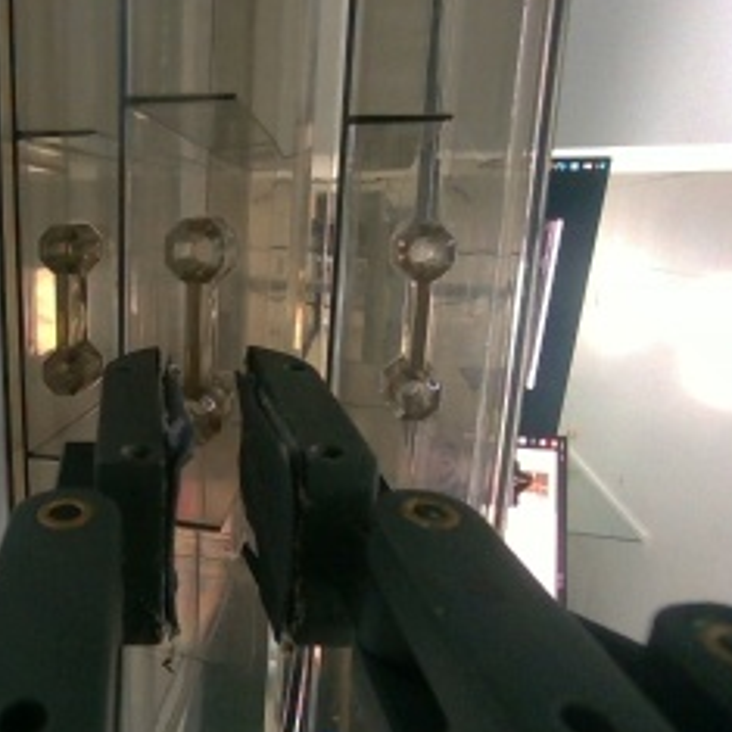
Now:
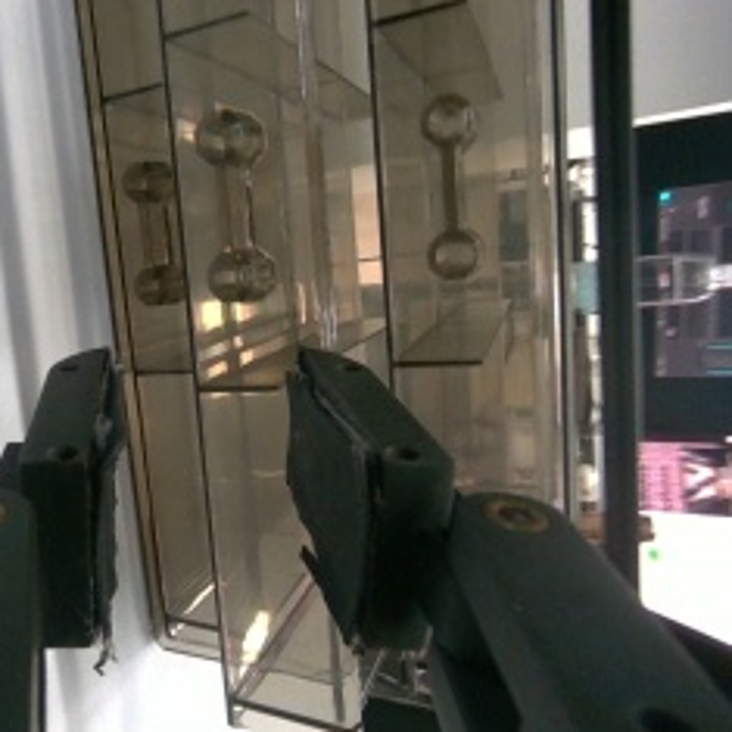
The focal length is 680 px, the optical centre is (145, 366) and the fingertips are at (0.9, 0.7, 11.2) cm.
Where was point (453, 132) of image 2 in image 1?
[429, 263]
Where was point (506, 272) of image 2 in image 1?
[456, 410]
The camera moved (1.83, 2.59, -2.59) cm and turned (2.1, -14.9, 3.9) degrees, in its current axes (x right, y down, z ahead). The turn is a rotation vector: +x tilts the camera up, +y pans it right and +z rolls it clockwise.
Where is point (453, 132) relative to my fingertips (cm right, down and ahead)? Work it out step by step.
Match in image 1: (429, 263)
Lens distortion: small
Corrected for the turn = (429, 263) rotated by (-2.1, 14.9, -3.9) degrees = (657, 245)
Shift in x = 657 − 453 = 204 px
Pixels from centre = 657 − 145 = 512 px
Depth = (focal length × move right − pixels from centre × move ahead) ÷ shift = (680 × 1.83 − 512 × (-2.59)) ÷ 204 = (1244.4 − (-1326.08)) ÷ 204 = 2570.48 ÷ 204 = 12.6 cm
Right of the camera = (x − centre x) × depth ÷ focal length = (453 − 145) × 12.6 ÷ 680 = 5.7 cm
Down from the camera = (y − centre y) × depth ÷ focal length = (132 − 366) × 12.6 ÷ 680 = -4.3 cm
From the fingertips = (right, down, depth) − fingertips = (5.7, -4.3, 12.6) − (0.9, 0.7, 11.2) = (4.8, -5.0, 1.4) cm
Between the fingers? no
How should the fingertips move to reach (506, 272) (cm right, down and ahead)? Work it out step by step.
Match in image 1: (456, 410)
Lens distortion: small
Corrected for the turn = (456, 410) rotated by (-2.1, 14.9, -3.9) degrees = (710, 413)
Shift in x = 710 − 506 = 204 px
Pixels from centre = 710 − 145 = 565 px
Depth = (focal length × move right − pixels from centre × move ahead) ÷ shift = (680 × 1.83 − 565 × (-2.59)) ÷ 204 = (1244.4 − (-1463.35)) ÷ 204 = 2707.75 ÷ 204 = 13.3 cm
Right of the camera = (x − centre x) × depth ÷ focal length = (506 − 145) × 13.3 ÷ 680 = 7.1 cm
Down from the camera = (y − centre y) × depth ÷ focal length = (272 − 366) × 13.3 ÷ 680 = -1.8 cm
From the fingertips = (right, down, depth) − fingertips = (7.1, -1.8, 13.3) − (0.9, 0.7, 11.2) = (6.2, -2.5, 2.1) cm
Between the fingers? no
